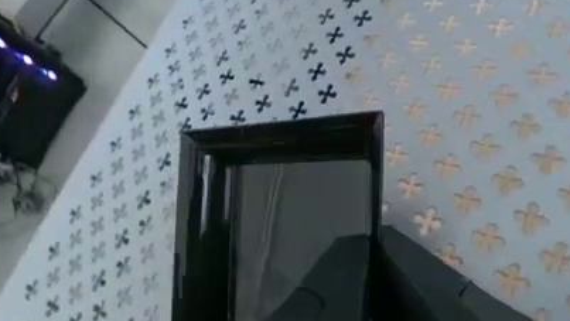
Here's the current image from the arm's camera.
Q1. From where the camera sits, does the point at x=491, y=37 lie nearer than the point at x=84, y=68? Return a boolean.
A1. True

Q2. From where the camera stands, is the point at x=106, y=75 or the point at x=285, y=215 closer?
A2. The point at x=285, y=215 is nearer.

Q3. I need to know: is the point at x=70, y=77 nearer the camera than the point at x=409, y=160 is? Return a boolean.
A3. False

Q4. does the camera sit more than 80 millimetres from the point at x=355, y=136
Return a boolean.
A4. True

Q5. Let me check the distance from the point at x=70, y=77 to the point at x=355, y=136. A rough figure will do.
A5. Looks like 2222 millimetres.

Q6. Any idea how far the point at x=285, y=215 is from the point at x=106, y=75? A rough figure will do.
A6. Estimated: 2160 millimetres.

